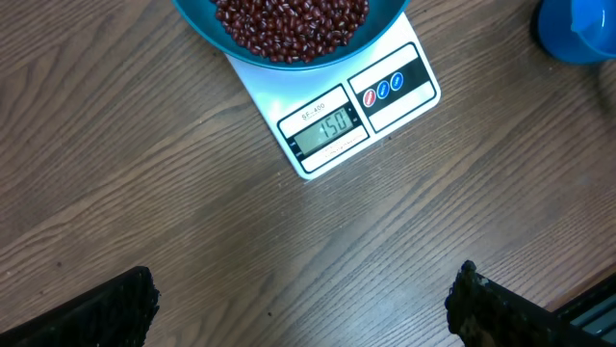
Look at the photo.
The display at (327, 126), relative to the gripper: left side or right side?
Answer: right
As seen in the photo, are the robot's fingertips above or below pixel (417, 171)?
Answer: below
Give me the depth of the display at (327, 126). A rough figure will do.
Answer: 0.28 m
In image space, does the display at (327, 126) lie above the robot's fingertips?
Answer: yes
